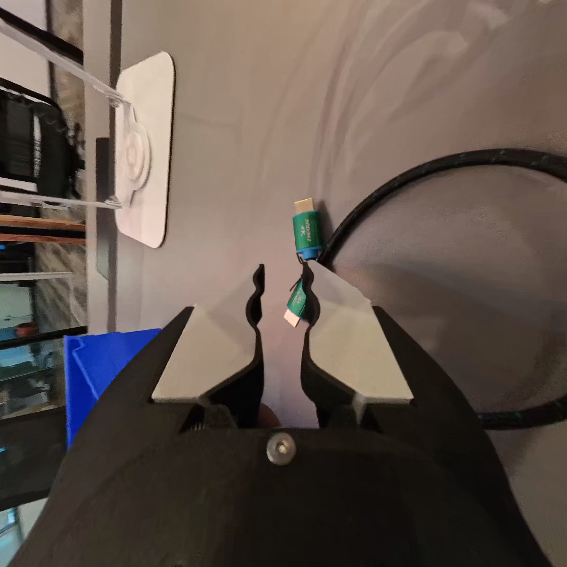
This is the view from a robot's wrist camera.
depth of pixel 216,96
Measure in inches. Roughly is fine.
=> 9 in
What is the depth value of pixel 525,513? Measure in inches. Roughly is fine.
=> 5 in
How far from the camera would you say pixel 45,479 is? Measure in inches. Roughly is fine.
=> 36 in
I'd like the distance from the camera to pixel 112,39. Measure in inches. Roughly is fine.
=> 14 in
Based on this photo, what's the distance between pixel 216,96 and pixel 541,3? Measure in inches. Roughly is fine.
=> 9 in
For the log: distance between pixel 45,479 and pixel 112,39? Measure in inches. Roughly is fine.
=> 56 in
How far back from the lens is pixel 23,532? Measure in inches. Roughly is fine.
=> 137 in
